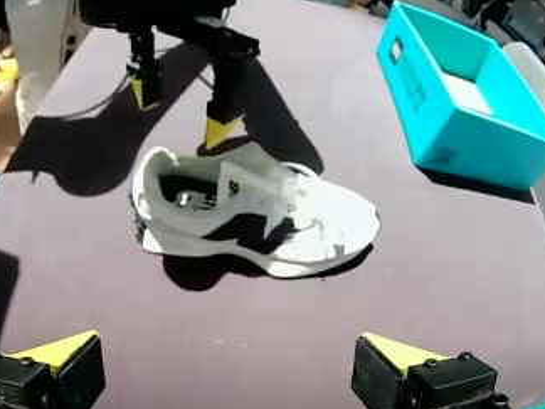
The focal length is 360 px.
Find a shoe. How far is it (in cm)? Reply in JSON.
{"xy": [246, 204], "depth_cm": 35.8}
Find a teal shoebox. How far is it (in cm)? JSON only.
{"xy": [473, 120], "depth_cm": 42.7}
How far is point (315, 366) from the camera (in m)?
0.355
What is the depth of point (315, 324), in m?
0.383
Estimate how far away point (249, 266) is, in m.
0.415
